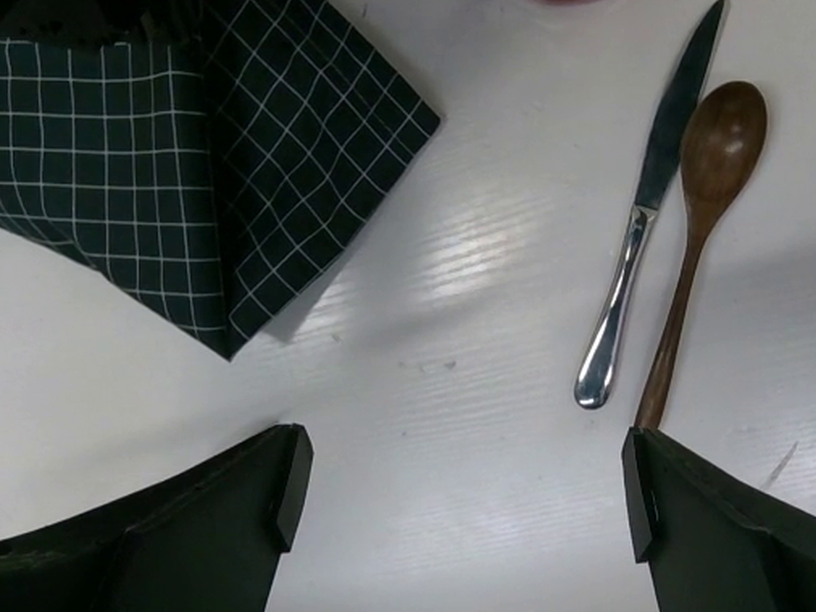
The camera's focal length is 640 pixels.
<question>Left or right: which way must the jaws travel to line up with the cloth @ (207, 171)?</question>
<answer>left</answer>
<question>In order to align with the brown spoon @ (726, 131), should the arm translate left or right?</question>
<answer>right</answer>
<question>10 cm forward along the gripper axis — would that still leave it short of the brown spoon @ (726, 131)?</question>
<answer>yes</answer>
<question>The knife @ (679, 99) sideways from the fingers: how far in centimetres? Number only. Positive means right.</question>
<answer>8.8</answer>
